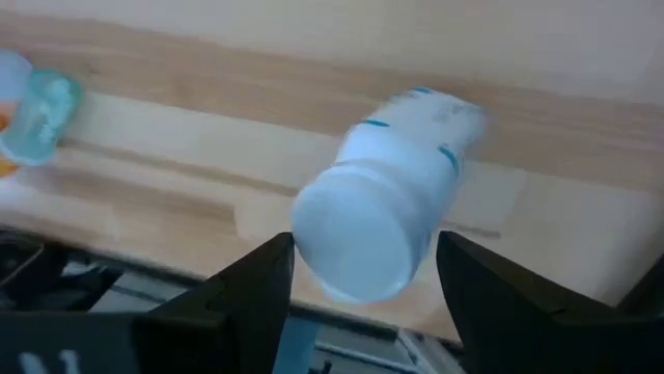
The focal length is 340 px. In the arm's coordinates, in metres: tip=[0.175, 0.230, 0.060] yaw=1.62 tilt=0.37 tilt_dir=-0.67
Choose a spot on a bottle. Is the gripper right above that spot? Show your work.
Bottle: pixel (369, 208)
Going straight down, the gripper lands at: (367, 245)
Error right in the image ≈ 0.001 m
Error up in the image ≈ 0.025 m
Image right, in the arm's axes = (cos(yaw), sin(yaw)) = (cos(1.62), sin(1.62)) = (-0.049, 0.999)
Image up, in the arm's axes = (-sin(yaw), cos(yaw)) = (-0.999, -0.049)
Move = error right * image right + error up * image up = 0.001 * (-0.049, 0.999) + 0.025 * (-0.999, -0.049) = (-0.025, 0.000) m
Target = tip + move = (0.175, 0.230) + (-0.025, 0.000) = (0.150, 0.230) m
Length of the move = sqrt((-0.025)^2 + 0.000^2) = 0.025 m
Lined up (within 0.02 m)? 0.025 >= 0.02, so no
